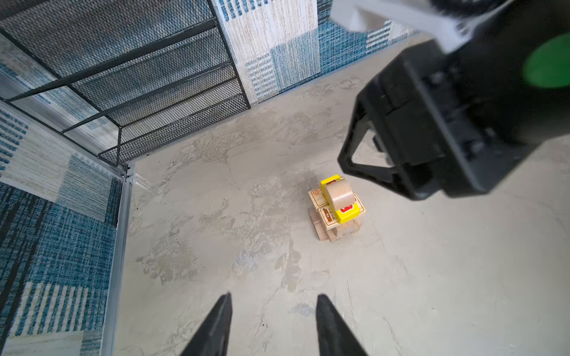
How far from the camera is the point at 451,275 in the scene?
0.921ft

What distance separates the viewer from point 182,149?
537 mm

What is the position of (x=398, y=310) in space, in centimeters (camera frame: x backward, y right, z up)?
(-27.5, 17.2, -17.9)

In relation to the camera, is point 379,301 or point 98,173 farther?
point 98,173

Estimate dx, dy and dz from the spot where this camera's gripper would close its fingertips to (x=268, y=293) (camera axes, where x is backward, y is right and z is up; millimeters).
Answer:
(-227, -8, -132)

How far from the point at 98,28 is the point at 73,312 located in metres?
0.494

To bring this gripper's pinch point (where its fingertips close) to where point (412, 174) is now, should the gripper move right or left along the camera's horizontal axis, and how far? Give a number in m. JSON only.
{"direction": "right", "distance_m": 0.078}

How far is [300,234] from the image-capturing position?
355 mm

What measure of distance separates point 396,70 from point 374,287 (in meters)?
0.300

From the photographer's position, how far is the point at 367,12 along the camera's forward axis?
118 millimetres

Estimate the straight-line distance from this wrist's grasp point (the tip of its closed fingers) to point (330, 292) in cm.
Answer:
25.6

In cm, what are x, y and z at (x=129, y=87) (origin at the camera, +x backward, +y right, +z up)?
(-45.5, -32.8, 17.9)

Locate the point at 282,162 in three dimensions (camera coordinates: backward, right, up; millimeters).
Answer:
(-441, 19, 20)

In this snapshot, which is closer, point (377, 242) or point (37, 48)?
point (377, 242)

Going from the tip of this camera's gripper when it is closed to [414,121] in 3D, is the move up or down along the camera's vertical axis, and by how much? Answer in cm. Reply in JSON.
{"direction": "up", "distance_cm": 7.3}

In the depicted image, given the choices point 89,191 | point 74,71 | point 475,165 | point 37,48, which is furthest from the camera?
point 89,191

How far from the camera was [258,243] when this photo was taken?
0.365 meters

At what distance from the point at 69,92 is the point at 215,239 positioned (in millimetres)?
421

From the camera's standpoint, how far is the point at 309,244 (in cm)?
34.4

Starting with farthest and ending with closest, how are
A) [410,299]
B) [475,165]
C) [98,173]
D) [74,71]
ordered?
[98,173] > [74,71] > [410,299] > [475,165]

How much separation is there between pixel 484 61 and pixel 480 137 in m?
0.030

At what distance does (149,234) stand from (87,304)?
15.9 centimetres

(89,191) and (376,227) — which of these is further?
(89,191)

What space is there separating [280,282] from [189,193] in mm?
272

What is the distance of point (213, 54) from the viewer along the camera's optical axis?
0.459 meters

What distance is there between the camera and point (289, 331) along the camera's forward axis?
290mm

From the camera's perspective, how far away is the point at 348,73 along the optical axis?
0.534m
